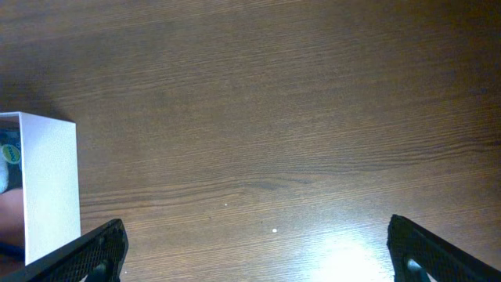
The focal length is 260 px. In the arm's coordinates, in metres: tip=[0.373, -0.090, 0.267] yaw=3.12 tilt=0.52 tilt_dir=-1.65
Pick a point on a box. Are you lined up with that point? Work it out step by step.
Box: pixel (51, 204)
Where the gripper would land: (242, 181)
Offset right in the picture ≈ -0.232 m
Offset up in the picture ≈ -0.026 m
Picture right, in the arm's axes = (cos(yaw), sin(yaw)) = (cos(3.12), sin(3.12)) = (-1.000, 0.022)
Picture up, in the arm's axes = (-sin(yaw), cos(yaw)) = (-0.022, -1.000)
Move = offset right × picture right + offset up × picture up = -0.232 × (-1.000, 0.022) + (-0.026) × (-0.022, -1.000) = (0.233, 0.021) m
New position = tip + move = (0.373, -0.090) + (0.233, 0.021) = (0.606, -0.069) m
Distance to move = √(0.233² + 0.021²) = 0.234 m
Lined up (within 0.02 m)? 0.234 ≥ 0.02, so no
